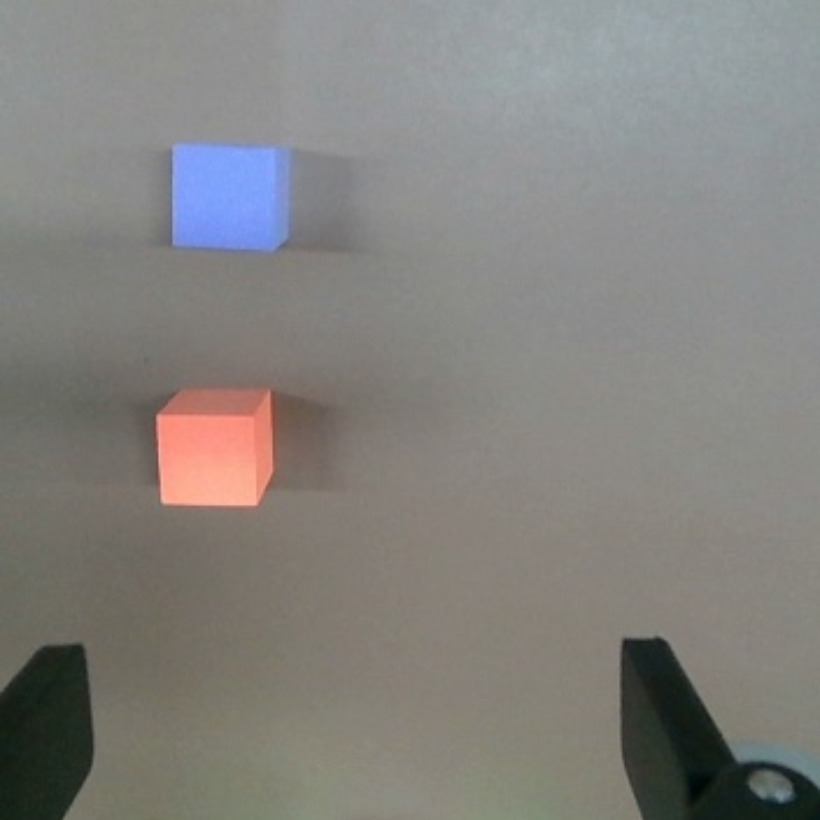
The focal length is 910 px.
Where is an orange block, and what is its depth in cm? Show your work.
Position in the image: (215, 439)
Endpoints: (214, 390), (214, 504)
Apparent size = 504 - 390 = 114 px
Real size ≈ 7.5 cm
Depth = focal length * real size / apparent size = 910 * 7.5 / 114 = 59.9 cm
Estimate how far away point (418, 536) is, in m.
0.64
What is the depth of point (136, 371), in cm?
61.5
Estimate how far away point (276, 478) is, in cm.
63.3
